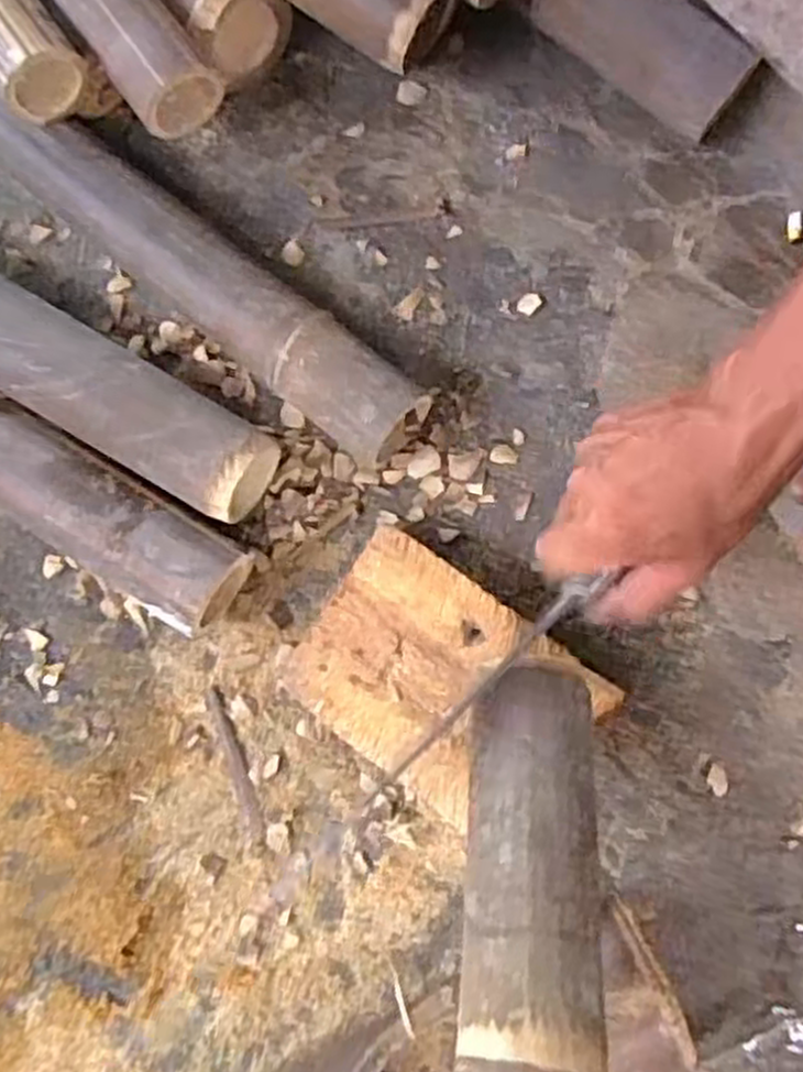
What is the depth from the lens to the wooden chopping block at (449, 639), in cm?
51.5
